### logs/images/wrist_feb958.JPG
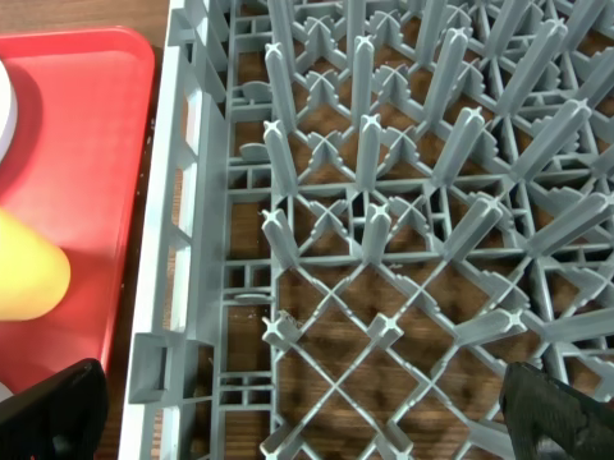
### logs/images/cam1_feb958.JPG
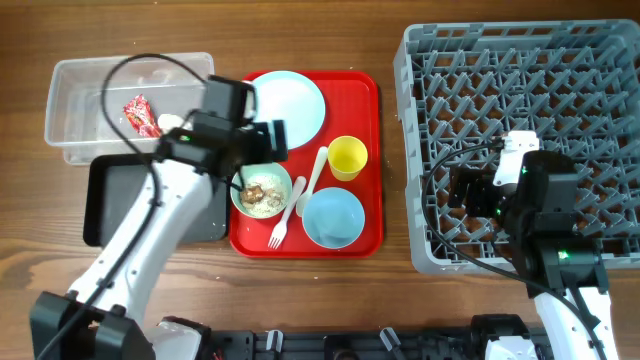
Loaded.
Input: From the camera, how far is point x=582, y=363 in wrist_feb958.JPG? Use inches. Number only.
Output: 9.8
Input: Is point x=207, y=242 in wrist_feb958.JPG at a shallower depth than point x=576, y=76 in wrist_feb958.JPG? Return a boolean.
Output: true
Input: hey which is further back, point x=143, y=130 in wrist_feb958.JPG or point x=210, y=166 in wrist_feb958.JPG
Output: point x=143, y=130 in wrist_feb958.JPG
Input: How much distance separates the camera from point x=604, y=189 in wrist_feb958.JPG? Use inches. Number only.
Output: 10.9
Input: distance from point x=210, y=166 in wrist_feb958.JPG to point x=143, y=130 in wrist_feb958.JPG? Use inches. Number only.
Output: 3.9
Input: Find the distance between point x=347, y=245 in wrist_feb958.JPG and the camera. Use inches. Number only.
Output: 11.1
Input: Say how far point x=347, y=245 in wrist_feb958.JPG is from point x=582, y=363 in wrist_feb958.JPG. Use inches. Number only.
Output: 6.2
